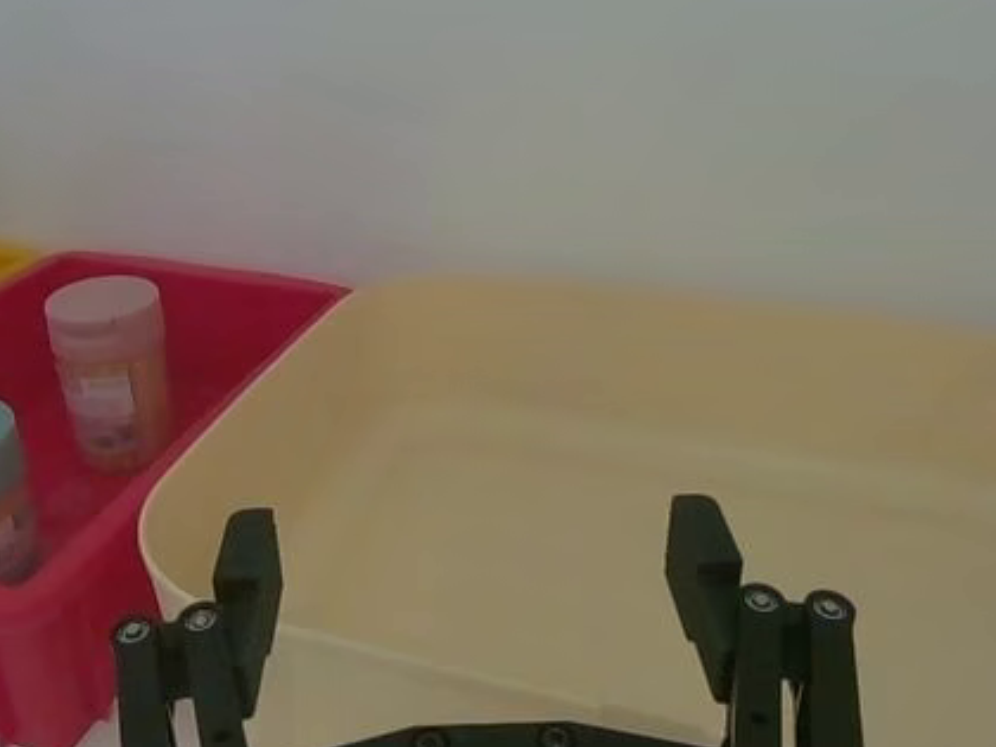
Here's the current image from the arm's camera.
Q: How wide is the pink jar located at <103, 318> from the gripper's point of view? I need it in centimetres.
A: Just about 4.5 centimetres.
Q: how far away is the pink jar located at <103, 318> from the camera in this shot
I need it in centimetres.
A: It's roughly 40.0 centimetres from the lens.
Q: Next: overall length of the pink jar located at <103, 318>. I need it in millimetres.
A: It measures roughly 89 millimetres.
